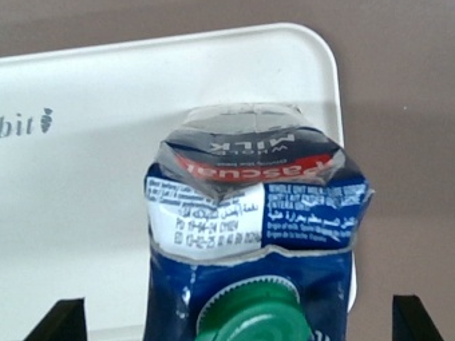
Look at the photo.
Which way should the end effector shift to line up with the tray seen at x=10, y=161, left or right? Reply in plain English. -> left
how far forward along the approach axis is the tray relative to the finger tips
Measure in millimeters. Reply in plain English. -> Estimated 176 millimeters.
